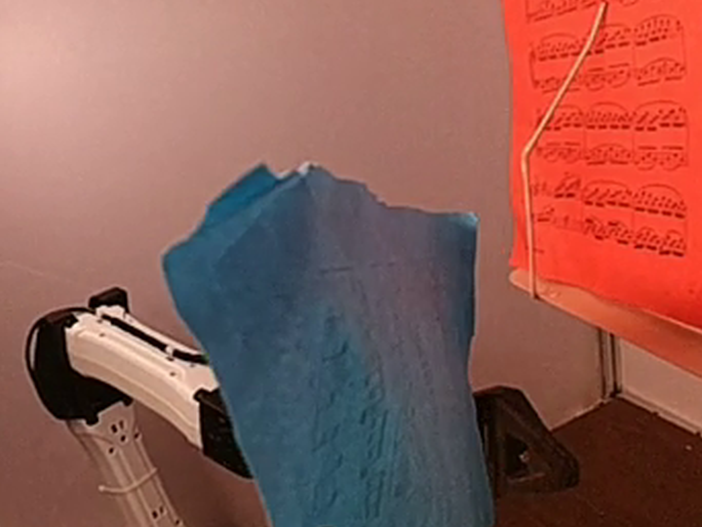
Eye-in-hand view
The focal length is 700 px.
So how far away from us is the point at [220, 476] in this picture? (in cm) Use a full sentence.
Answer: Along the camera's viewing axis, the point at [220, 476] is 95.1 cm out.
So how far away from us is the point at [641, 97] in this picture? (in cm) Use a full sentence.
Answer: Along the camera's viewing axis, the point at [641, 97] is 35.4 cm out.
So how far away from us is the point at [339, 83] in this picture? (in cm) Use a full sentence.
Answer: Along the camera's viewing axis, the point at [339, 83] is 88.7 cm out.
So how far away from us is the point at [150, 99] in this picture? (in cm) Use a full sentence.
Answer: Along the camera's viewing axis, the point at [150, 99] is 79.6 cm out.
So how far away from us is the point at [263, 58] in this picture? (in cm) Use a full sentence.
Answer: Along the camera's viewing axis, the point at [263, 58] is 83.9 cm out.
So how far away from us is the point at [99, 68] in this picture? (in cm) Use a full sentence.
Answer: Along the camera's viewing axis, the point at [99, 68] is 76.4 cm out.
